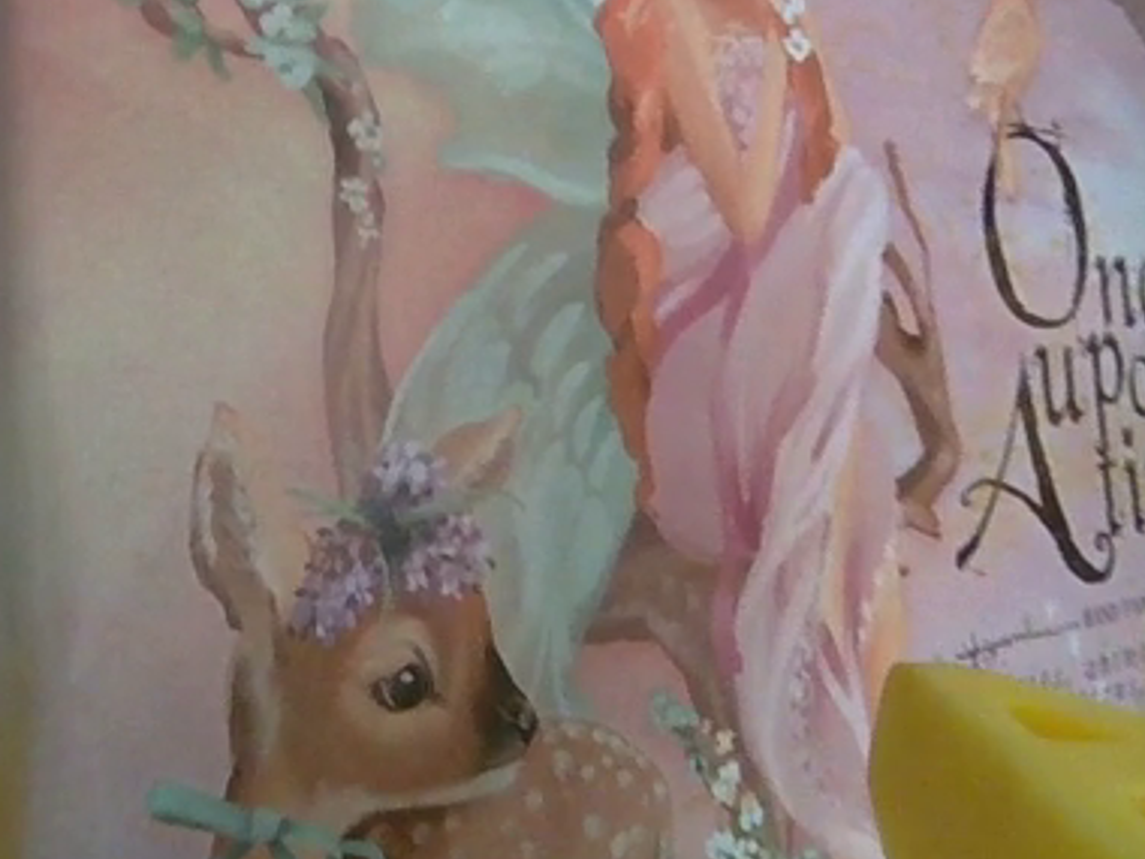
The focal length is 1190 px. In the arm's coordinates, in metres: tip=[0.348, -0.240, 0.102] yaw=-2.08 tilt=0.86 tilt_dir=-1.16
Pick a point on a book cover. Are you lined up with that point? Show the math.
Book cover: pixel (631, 314)
Going straight down, the gripper lands at: (420, 730)
Error right in the image ~ 0.022 m
Error up in the image ~ 0.035 m
Image right, in the arm's axes = (cos(yaw), sin(yaw)) = (cos(-2.08), sin(-2.08)) = (-0.487, -0.873)
Image up, in the arm's axes = (-sin(yaw), cos(yaw)) = (0.873, -0.487)
Move = error right * image right + error up * image up = 0.022 * (-0.487, -0.873) + 0.035 * (0.873, -0.487) = (0.020, -0.036) m
Target = tip + move = (0.348, -0.240) + (0.020, -0.036) = (0.368, -0.276) m
Distance to move = sqrt(0.020**2 + (-0.036)**2) = 0.041 m
Lined up (within 0.02 m)? 0.041 >= 0.02, so no
